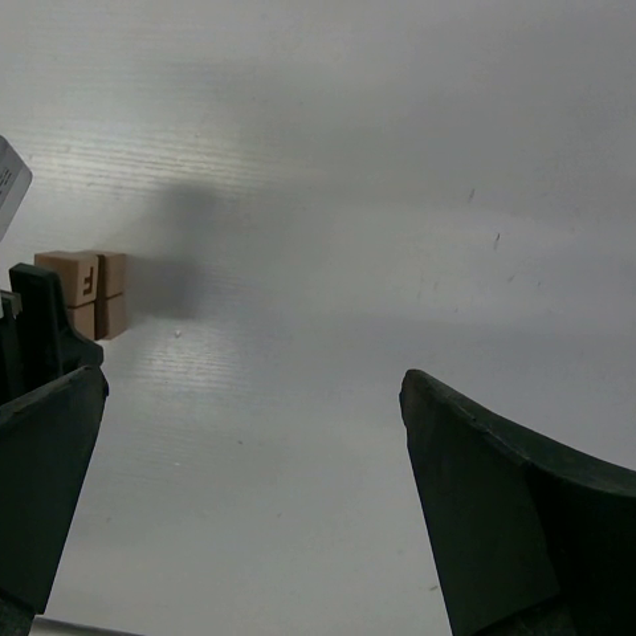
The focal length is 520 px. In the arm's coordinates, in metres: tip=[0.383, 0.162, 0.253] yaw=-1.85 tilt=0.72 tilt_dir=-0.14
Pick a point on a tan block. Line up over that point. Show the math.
Tan block: pixel (113, 321)
Where the gripper would land: (305, 287)
Offset right in the image ≈ -0.138 m
Offset up in the image ≈ -0.024 m
Image right, in the arm's axes = (cos(yaw), sin(yaw)) = (cos(-1.85), sin(-1.85)) = (-0.276, -0.961)
Image up, in the arm's axes = (-sin(yaw), cos(yaw)) = (0.961, -0.276)
Move = offset right × image right + offset up × image up = -0.138 × (-0.276, -0.961) + (-0.024) × (0.961, -0.276) = (0.015, 0.139) m
Goal = tip + move = (0.383, 0.162) + (0.015, 0.139) = (0.398, 0.301) m
Length of the move = √(0.015² + 0.139²) = 0.140 m
Lined up before the move (within 0.02 m)? 0.140 ≥ 0.02, so no
